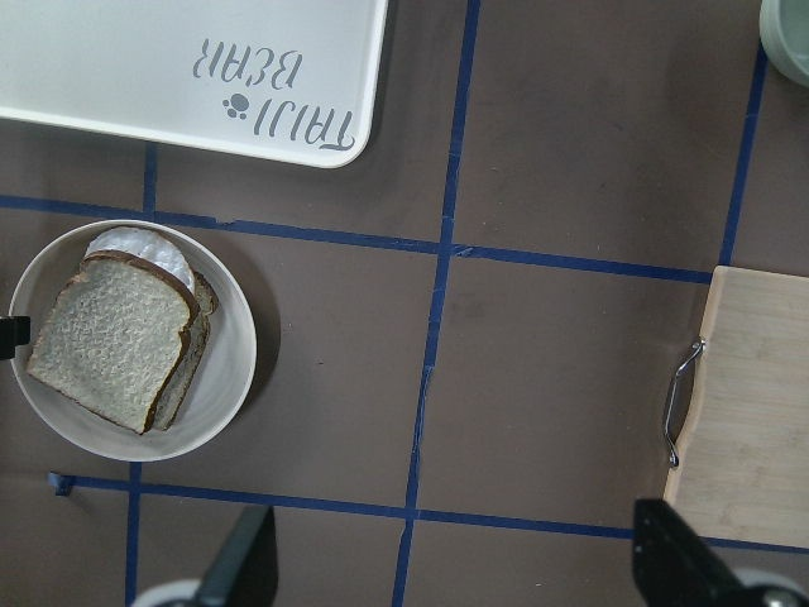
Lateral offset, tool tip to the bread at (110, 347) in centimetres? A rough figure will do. 24 cm to the left
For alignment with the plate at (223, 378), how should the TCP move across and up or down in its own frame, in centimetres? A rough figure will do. 17 cm to the left, 4 cm down
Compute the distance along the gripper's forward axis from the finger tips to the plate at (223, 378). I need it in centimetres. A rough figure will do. 33 cm
